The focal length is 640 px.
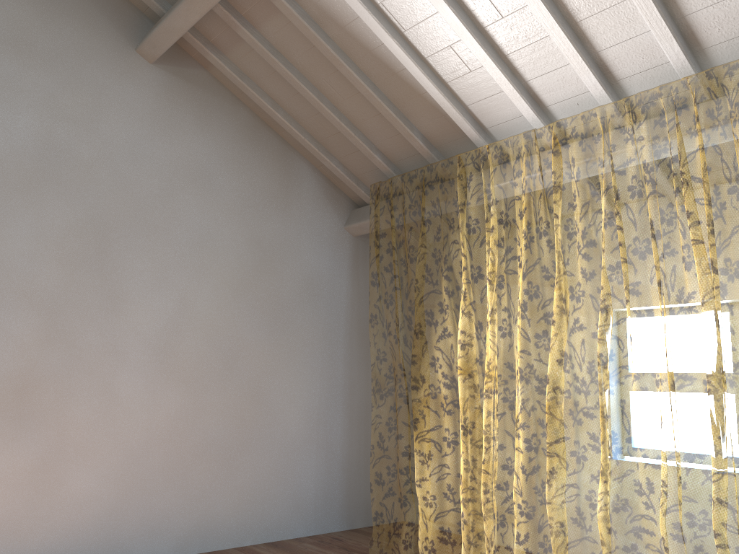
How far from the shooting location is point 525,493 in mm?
12202

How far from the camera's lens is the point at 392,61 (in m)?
3.84

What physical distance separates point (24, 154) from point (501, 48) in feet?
9.15

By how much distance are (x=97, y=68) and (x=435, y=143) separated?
2231 mm

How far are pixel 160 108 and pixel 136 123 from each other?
0.21 meters

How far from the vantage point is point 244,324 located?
4531 mm

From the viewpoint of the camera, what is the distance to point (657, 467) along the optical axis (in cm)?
1061

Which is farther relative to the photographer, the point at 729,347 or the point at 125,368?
the point at 729,347

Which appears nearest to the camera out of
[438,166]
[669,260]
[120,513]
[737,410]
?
[120,513]

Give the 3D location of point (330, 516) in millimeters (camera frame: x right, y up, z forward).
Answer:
(-296, -1801, 4818)

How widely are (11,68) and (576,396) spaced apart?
423 inches

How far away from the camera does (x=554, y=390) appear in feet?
64.6

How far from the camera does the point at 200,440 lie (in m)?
4.22

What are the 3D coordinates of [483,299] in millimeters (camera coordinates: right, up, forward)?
(2494, -499, 14044)

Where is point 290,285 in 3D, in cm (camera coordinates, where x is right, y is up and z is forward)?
(-60, -6, 482)

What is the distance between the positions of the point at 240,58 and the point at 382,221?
1133 cm

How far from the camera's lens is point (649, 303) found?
11.3 m

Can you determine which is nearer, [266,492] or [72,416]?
[72,416]

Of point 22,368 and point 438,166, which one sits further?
point 438,166

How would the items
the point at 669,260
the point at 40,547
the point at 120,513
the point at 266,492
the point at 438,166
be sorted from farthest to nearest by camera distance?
the point at 438,166 → the point at 669,260 → the point at 266,492 → the point at 120,513 → the point at 40,547

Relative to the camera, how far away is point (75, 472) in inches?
146

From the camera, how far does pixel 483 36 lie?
3.43m

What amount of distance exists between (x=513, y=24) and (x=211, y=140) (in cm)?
225
